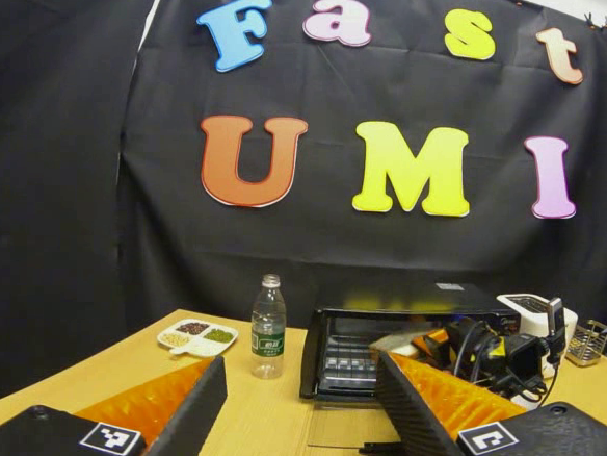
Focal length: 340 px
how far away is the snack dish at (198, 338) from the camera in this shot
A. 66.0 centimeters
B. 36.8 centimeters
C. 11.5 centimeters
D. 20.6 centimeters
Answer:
A
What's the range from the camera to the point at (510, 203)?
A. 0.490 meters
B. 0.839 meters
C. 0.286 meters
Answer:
B
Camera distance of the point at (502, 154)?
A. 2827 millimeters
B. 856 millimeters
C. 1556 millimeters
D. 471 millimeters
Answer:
B
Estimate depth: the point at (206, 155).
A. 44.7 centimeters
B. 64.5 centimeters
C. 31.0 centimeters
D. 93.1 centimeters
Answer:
D
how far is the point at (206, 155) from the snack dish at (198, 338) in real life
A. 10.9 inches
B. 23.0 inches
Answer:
B
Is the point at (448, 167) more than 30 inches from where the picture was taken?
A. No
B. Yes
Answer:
B
